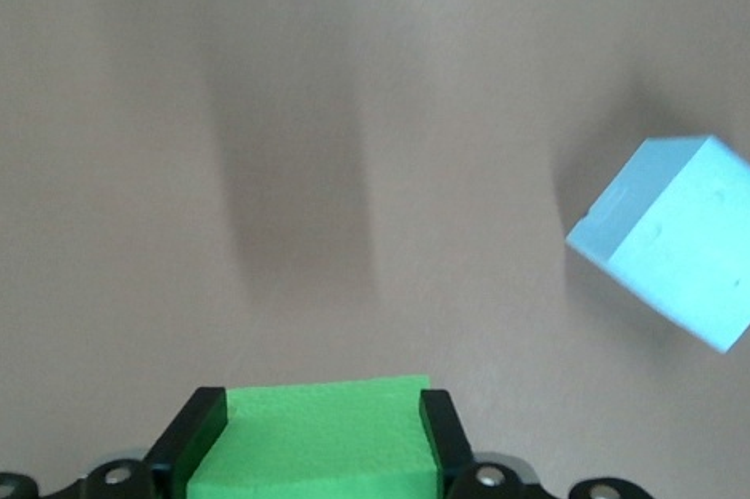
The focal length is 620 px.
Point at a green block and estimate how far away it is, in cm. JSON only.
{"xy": [314, 490], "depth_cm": 12.6}
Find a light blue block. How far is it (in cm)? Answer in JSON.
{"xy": [694, 232], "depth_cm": 23.8}
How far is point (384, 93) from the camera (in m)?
0.30
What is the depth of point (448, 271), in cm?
30.4
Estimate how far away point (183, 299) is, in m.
0.31
